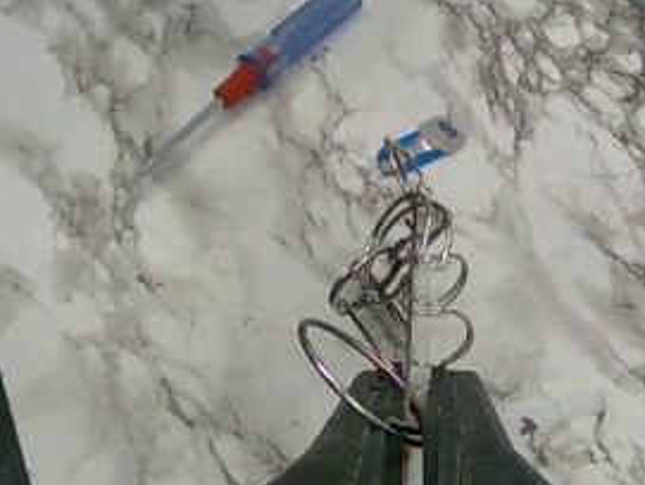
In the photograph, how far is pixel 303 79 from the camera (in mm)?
555

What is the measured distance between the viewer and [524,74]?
0.55m

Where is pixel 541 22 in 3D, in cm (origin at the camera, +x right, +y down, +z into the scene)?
(13.7, -13.8, 57.5)

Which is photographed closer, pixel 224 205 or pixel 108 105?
pixel 224 205

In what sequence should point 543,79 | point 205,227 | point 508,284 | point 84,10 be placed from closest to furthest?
point 508,284 < point 205,227 < point 543,79 < point 84,10

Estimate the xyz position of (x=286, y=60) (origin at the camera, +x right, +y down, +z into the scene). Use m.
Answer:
(-0.019, -0.105, 0.552)

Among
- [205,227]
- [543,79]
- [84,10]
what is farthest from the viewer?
[84,10]

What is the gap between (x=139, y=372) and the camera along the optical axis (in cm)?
44.9

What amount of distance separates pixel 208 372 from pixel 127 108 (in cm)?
17.9

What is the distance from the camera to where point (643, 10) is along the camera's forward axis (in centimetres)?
57.7

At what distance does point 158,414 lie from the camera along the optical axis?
436mm

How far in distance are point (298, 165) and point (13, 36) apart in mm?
201

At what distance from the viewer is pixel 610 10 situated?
0.58m

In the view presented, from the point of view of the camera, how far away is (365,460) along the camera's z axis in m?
0.10

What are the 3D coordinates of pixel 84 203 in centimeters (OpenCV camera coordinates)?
(-12.2, -2.0, 51.1)

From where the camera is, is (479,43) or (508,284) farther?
(479,43)

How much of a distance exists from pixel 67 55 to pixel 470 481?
1.728ft

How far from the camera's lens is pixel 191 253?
19.19 inches

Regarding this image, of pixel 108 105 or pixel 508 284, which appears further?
pixel 108 105

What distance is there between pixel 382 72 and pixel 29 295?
231 mm

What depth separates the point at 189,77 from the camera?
0.56m

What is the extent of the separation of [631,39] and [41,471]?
411 millimetres

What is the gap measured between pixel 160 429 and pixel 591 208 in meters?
0.25
